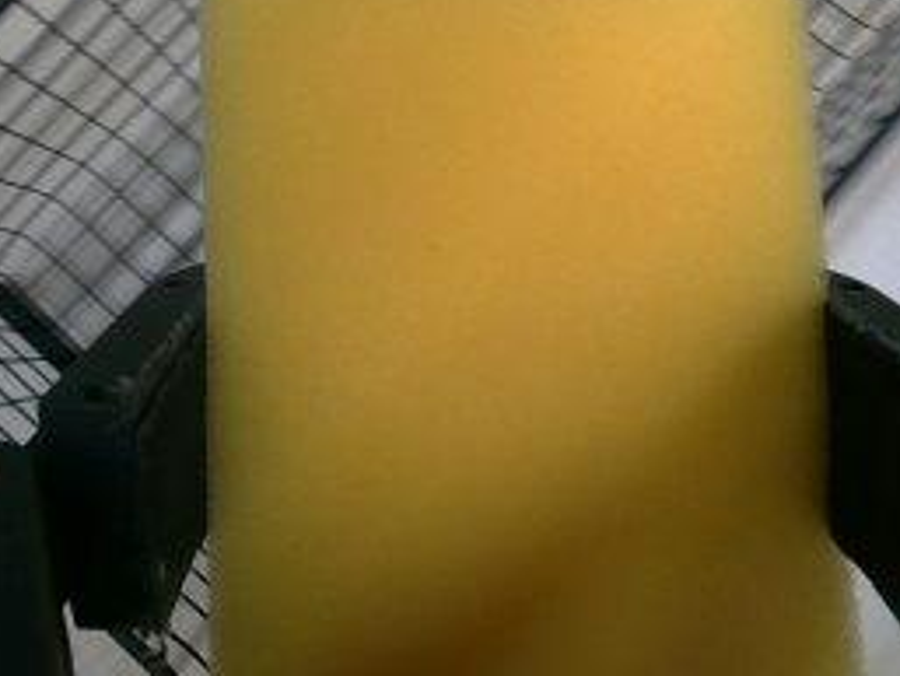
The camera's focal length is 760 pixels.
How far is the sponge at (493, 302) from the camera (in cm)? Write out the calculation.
Real size ≈ 6.6 cm
Edges: (208, 307), (821, 297)
Size in pixels = √((821 - 208)² + (307 - 297)²) = 613 px
Depth = focal length × real size / size in pixels = 760 × 6.6 / 613 = 8.2 cm
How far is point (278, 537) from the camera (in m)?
0.078
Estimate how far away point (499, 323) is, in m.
0.079
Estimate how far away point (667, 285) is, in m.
0.080
